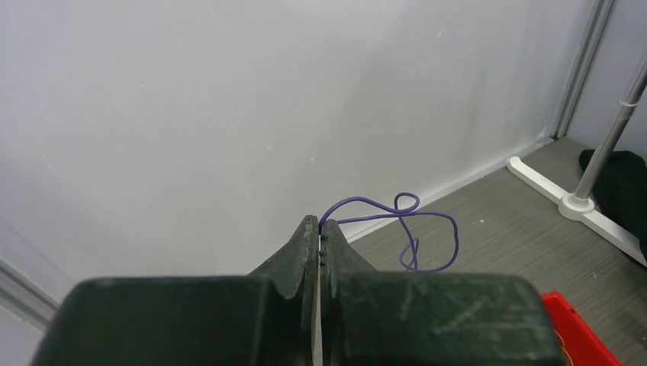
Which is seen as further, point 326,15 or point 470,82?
point 470,82

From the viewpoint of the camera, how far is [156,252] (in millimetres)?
563

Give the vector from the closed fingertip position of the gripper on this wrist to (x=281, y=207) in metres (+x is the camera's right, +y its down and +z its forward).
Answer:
(-0.076, 0.025, 0.481)

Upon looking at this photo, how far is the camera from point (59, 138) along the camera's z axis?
411 mm

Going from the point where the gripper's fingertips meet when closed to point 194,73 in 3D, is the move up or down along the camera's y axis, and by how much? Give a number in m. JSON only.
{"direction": "up", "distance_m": 0.167}

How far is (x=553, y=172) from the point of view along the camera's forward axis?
0.794m

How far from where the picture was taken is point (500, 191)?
2.547ft

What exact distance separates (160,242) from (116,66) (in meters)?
0.290

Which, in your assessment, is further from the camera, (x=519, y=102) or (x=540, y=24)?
(x=519, y=102)

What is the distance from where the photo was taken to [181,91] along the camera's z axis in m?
0.444

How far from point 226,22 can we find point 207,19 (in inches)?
0.90

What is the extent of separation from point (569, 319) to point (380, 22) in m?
0.527

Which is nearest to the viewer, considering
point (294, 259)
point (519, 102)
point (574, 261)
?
point (294, 259)

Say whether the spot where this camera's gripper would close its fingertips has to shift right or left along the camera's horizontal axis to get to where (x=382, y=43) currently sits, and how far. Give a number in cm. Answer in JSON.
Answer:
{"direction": "right", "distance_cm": 10.0}

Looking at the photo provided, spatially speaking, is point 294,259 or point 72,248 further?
point 72,248

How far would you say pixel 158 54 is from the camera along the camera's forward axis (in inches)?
16.13

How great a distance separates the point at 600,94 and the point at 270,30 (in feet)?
2.666

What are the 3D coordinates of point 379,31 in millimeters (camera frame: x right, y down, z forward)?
(90, -245, 524)

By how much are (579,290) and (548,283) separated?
4.5 centimetres

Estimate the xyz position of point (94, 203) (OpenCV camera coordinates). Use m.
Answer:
(-0.332, 0.027, 0.474)

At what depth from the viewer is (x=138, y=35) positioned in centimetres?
39.0

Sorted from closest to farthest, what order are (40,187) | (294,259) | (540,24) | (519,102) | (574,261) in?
(294,259)
(40,187)
(574,261)
(540,24)
(519,102)

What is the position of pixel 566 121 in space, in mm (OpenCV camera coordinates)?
(653, -171, 876)

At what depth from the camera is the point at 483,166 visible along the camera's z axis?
0.838 metres

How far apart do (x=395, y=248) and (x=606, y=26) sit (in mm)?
675

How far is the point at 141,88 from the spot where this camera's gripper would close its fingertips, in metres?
0.385

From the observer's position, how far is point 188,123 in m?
0.470
